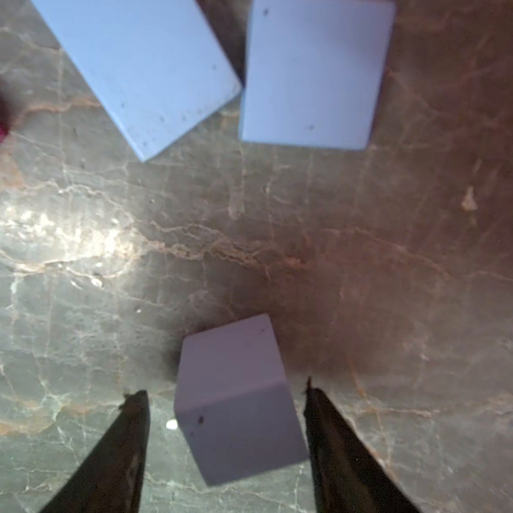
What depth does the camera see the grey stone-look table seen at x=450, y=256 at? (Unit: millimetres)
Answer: Estimated at 98 millimetres.
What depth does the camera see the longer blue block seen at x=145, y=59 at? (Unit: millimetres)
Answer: Estimated at 64 millimetres.
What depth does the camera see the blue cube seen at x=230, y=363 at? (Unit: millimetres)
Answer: Estimated at 83 millimetres.
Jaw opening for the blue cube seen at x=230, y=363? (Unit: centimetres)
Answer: It's about 3.0 centimetres across.
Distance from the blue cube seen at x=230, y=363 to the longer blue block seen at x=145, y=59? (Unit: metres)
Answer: Estimated: 0.073 metres.
